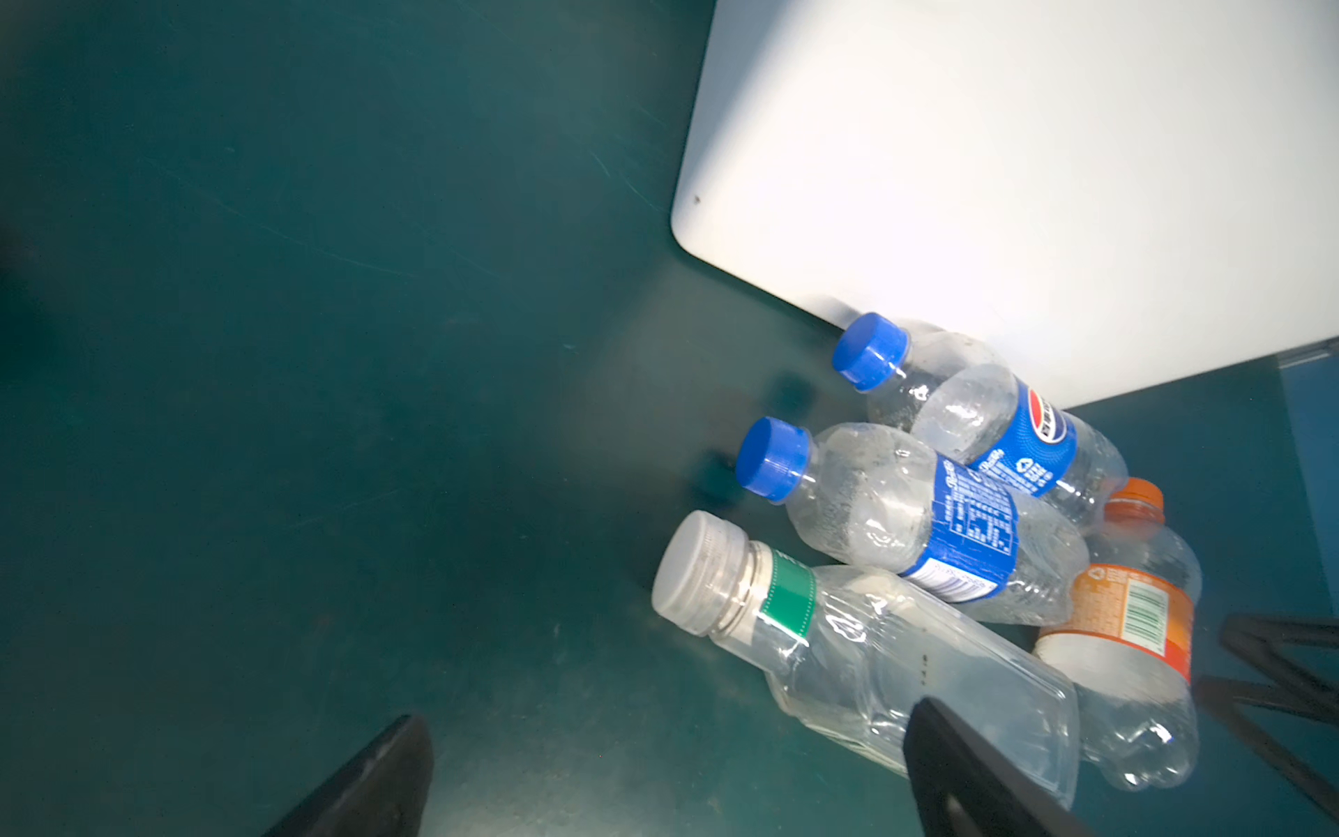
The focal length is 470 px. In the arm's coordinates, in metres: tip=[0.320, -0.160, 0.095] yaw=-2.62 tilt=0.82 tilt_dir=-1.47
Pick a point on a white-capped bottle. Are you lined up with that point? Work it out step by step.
White-capped bottle: at (870, 653)
Going straight down, the gripper lands at: (561, 667)
Gap right in the picture ≈ 0.096 m
Gap up in the picture ≈ 0.004 m
Picture right, in the arm's axes = (cos(yaw), sin(yaw)) = (cos(-2.62), sin(-2.62)) = (-0.867, -0.498)
Picture up, in the arm's axes = (-sin(yaw), cos(yaw)) = (0.498, -0.867)
Move = gap right × picture right + gap up × picture up = 0.096 × (-0.867, -0.498) + 0.004 × (0.498, -0.867) = (-0.081, -0.051) m
New position = tip + move = (0.320, -0.160) + (-0.081, -0.051) = (0.239, -0.211) m
Length of the move = √((-0.081)² + (-0.051)²) = 0.096 m
Lined up (within 0.02 m)? 0.096 ≥ 0.02, so no
